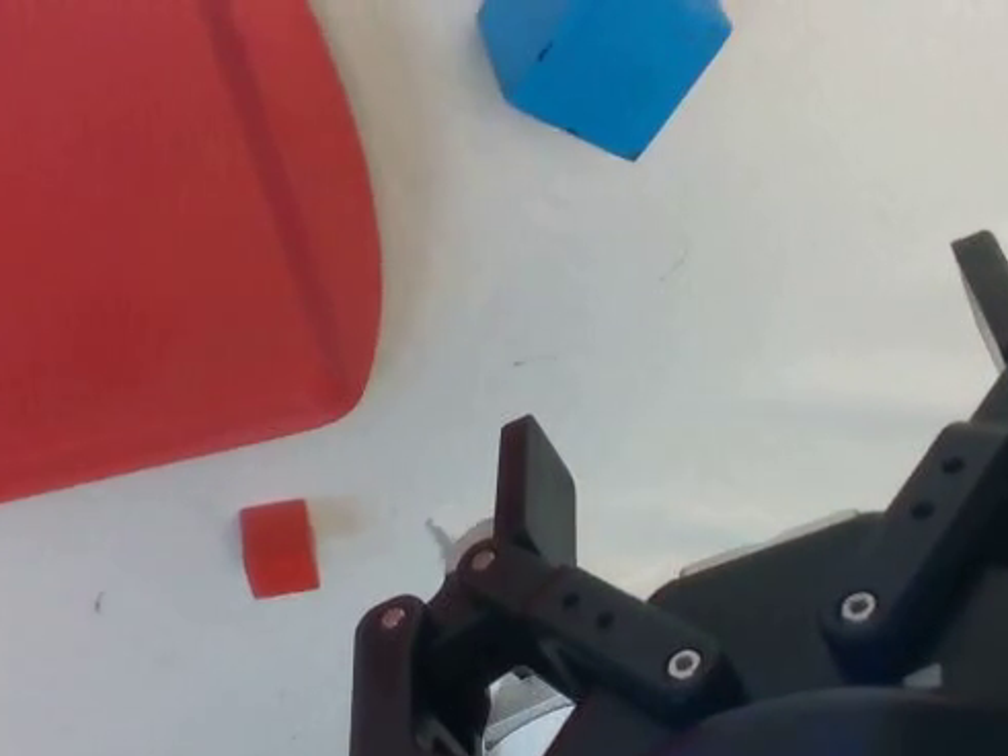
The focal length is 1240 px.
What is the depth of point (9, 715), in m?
0.629
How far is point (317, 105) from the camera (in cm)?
37.1
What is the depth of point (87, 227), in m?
0.416
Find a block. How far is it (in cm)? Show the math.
Location: (600, 70)
Opposite edges: (497, 80), (696, 80)
Span in the image = 696 - 497 = 199 px
Real span ≈ 5.8 cm
Distance = focal length · real span / span in the image = 1240 · 5.8 / 199 = 36.1 cm
